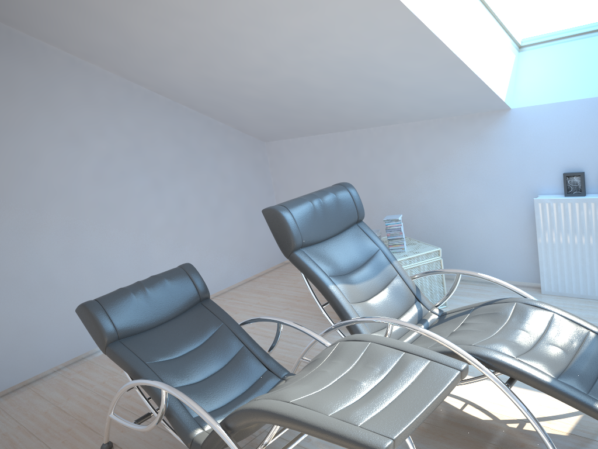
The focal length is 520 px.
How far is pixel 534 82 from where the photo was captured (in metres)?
4.03

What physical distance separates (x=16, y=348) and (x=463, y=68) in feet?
13.3

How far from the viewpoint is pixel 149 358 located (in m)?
2.77

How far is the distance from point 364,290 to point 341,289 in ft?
0.67

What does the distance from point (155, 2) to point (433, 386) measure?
114 inches

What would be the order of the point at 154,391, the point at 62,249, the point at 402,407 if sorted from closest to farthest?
the point at 402,407 < the point at 154,391 < the point at 62,249

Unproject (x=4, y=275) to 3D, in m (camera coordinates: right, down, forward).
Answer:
(-2.34, 0.40, 4.12)

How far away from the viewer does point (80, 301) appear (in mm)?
4556

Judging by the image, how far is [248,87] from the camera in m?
4.55

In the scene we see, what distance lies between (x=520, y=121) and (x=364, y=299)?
2091 mm

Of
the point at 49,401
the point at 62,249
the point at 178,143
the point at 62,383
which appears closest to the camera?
the point at 49,401

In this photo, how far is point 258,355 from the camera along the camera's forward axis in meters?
2.95

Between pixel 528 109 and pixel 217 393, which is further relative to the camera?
pixel 528 109

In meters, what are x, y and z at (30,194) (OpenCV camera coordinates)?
(-2.20, -0.24, 4.24)

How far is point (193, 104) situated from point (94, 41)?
126 centimetres

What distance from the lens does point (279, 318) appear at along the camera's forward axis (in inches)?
114

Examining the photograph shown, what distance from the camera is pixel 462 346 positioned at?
2472mm

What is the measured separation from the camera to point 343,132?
208 inches

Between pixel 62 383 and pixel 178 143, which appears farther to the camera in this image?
pixel 178 143

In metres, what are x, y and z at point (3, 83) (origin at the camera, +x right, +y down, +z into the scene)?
(-2.33, -1.11, 4.09)

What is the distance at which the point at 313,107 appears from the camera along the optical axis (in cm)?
476

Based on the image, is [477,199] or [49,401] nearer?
[49,401]

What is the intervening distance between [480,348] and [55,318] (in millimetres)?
3535
